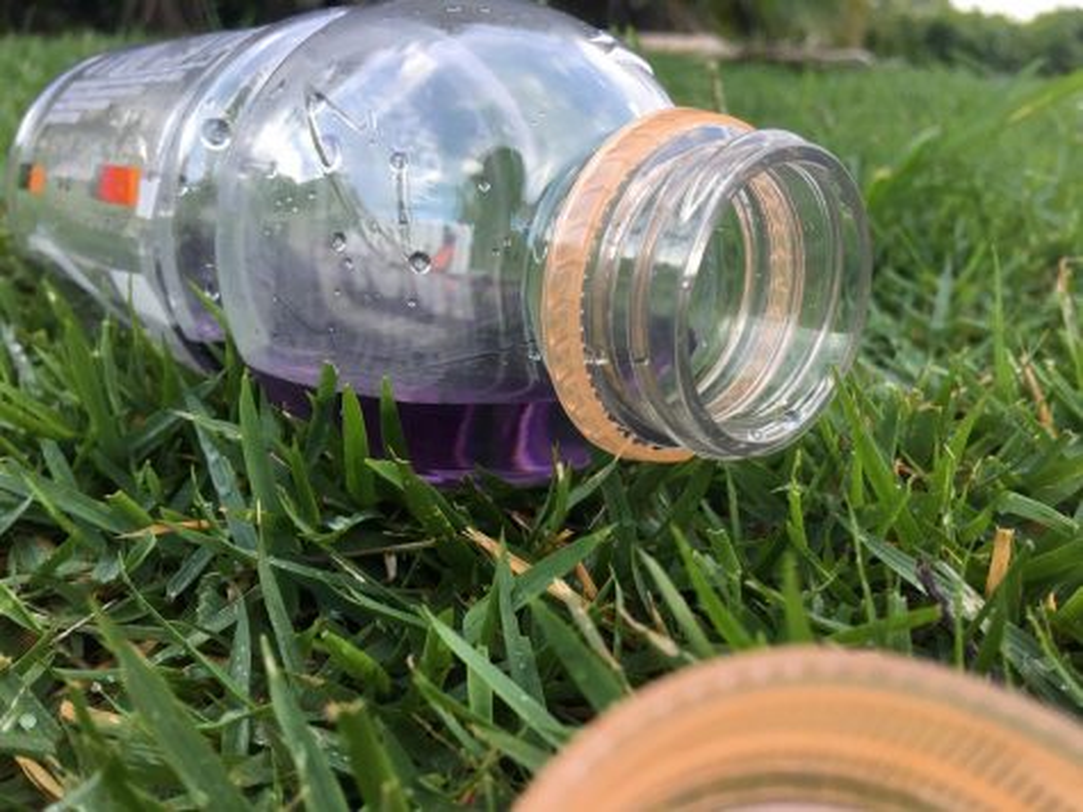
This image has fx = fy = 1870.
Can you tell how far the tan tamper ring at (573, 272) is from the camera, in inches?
8.7 inches.
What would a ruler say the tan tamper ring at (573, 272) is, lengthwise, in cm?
3.6 centimetres.
